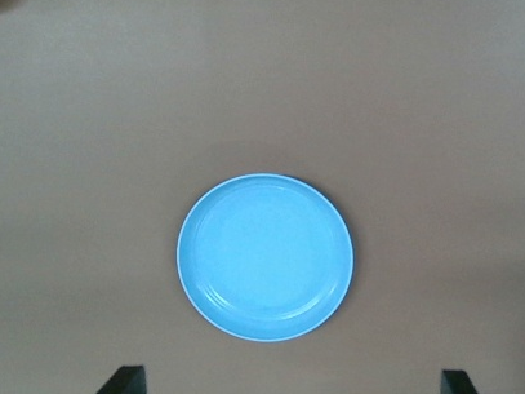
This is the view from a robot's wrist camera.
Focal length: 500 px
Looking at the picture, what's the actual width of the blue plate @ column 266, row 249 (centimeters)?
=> 20.0 cm
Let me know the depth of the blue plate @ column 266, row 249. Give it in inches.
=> 22.6 in
